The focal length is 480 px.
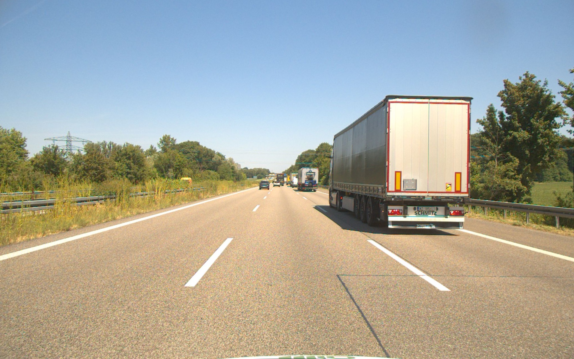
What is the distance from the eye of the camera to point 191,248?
11204mm

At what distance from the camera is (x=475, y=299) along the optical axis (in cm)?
661

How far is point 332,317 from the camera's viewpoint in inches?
219

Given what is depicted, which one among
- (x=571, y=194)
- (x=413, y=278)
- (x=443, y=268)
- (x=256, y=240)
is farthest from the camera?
(x=571, y=194)

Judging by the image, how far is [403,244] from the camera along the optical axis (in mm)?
12416

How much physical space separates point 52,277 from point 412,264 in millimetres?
6372

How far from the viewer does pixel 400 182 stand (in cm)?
1337

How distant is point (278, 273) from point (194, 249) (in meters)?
3.47

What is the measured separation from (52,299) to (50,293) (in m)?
0.31

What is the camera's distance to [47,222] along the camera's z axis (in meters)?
14.8

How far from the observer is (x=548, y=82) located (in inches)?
1186

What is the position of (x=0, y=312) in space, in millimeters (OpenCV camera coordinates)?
(-3390, 1506, 5623)

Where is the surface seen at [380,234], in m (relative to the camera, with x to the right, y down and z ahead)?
(2.74, 1.70, 14.83)

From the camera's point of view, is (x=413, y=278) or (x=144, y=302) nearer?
(x=144, y=302)

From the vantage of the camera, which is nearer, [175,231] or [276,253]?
[276,253]

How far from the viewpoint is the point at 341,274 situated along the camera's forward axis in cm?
819

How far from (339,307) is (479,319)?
1631 millimetres

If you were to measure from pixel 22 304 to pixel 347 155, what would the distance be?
722 inches

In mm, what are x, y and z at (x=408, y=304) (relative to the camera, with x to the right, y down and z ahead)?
(1503, 1574, 6225)

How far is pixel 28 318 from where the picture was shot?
17.8 ft

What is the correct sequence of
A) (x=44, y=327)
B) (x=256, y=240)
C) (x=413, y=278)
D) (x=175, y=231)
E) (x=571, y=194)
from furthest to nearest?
1. (x=571, y=194)
2. (x=175, y=231)
3. (x=256, y=240)
4. (x=413, y=278)
5. (x=44, y=327)

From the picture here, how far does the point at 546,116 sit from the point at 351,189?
58.4 ft

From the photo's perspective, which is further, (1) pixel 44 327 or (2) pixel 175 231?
(2) pixel 175 231
